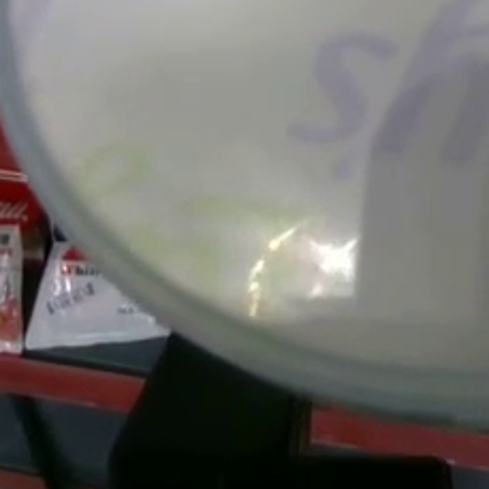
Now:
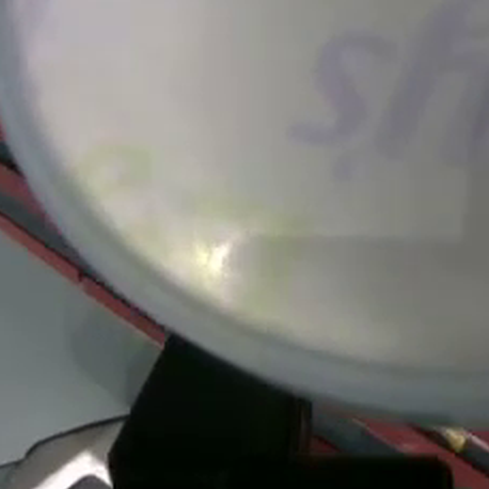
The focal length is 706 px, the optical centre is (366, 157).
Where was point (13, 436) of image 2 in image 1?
out of view
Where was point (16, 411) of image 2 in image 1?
out of view
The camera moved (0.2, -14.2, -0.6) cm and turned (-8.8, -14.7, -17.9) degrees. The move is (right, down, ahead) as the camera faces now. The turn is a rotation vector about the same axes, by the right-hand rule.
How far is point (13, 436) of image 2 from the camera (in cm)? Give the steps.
Same point in image 1: out of view, so can't triangulate
Depth by eye: about 118.2 cm
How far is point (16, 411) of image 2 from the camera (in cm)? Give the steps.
Same point in image 1: out of view, so can't triangulate
Depth by eye: about 119.4 cm
